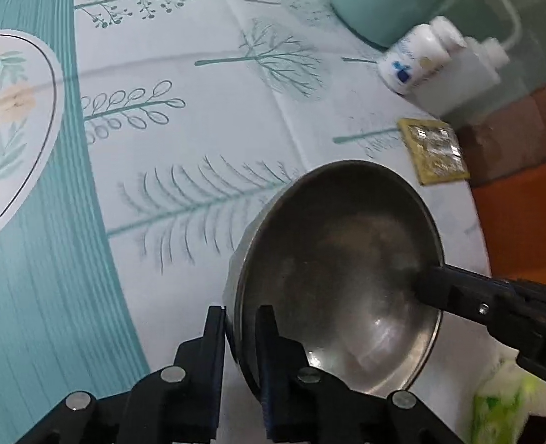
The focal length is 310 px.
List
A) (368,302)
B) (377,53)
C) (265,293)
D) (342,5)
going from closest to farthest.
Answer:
(265,293) → (368,302) → (342,5) → (377,53)

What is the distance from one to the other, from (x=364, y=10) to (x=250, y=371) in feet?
1.153

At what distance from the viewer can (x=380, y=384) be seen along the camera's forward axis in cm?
12.4

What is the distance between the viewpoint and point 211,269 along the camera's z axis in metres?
0.178

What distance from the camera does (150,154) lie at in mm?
177

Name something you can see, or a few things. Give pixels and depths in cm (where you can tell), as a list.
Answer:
- green packet (496, 415)
- steel bowl (337, 275): 13.1 cm

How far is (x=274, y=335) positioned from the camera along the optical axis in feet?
0.299

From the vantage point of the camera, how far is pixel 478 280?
118 millimetres

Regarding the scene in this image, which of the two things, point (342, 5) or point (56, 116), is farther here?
point (342, 5)

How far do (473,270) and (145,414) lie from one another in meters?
0.359

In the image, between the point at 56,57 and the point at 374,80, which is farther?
the point at 374,80

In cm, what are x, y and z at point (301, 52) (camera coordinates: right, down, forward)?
(3.0, -15.6, 25.3)

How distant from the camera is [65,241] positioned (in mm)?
145

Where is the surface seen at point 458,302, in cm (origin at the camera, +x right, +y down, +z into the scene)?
(8.7, 3.5, 12.0)

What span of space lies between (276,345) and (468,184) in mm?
357

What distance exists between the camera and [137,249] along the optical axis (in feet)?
0.533

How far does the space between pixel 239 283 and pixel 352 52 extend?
0.297 m

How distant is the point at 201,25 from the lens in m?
0.216
